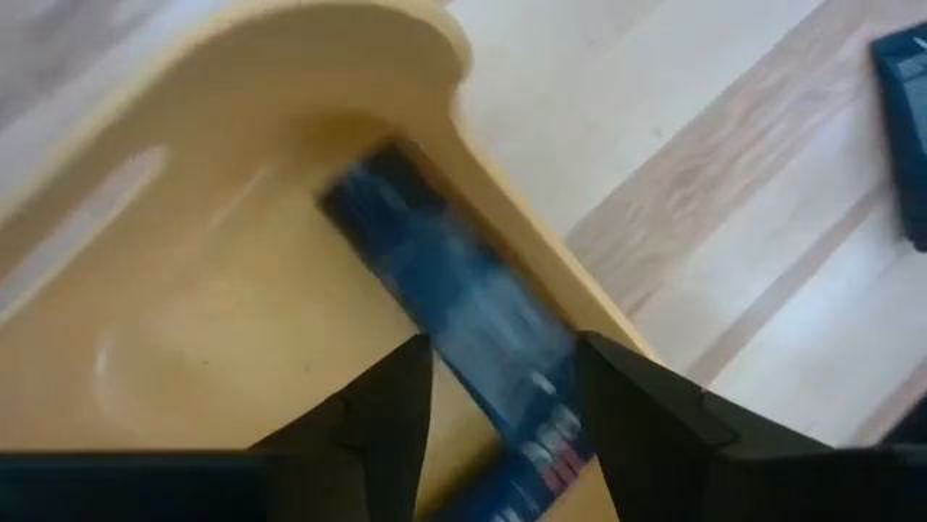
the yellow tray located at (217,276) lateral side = left
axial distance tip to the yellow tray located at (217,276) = 4 cm
